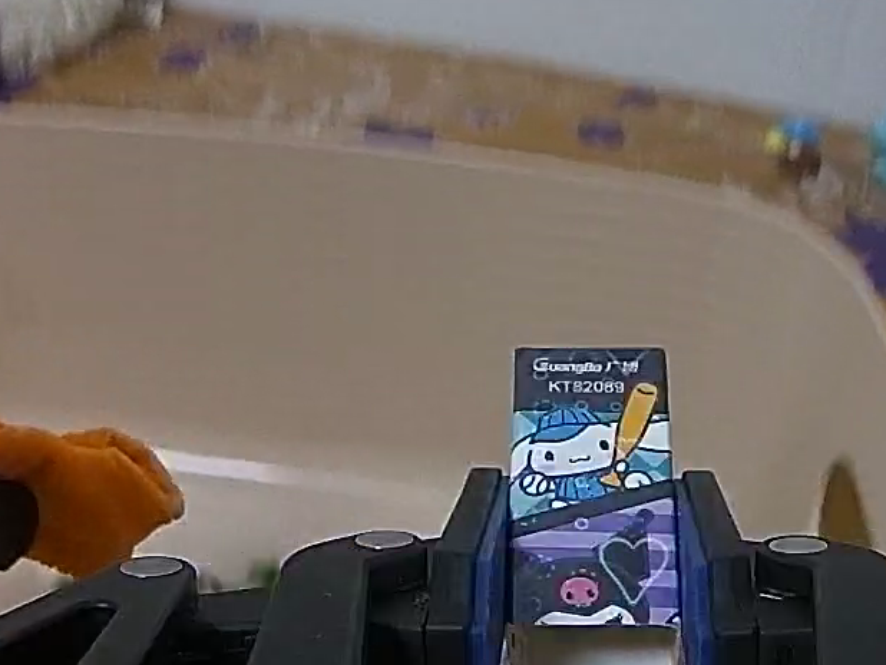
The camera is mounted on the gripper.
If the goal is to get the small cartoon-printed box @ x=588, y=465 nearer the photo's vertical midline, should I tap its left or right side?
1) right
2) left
1) right
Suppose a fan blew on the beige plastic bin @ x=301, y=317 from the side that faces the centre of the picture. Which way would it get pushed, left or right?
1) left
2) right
1) left
